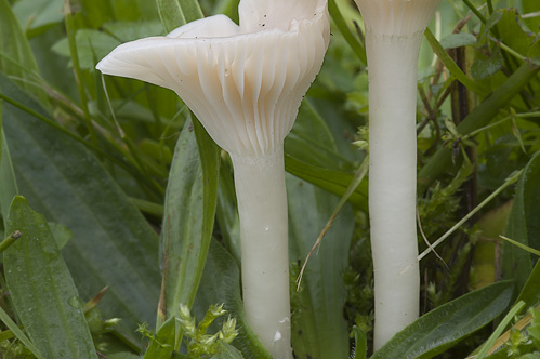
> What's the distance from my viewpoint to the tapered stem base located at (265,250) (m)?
~0.170 metres
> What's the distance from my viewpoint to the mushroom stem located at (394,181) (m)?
~0.165 metres
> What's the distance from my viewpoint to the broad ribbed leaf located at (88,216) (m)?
~0.196 metres
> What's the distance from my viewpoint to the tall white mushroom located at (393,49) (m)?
~0.161 metres
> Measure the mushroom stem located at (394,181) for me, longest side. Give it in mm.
~42 millimetres
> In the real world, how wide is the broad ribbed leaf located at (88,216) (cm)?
~1.5 centimetres
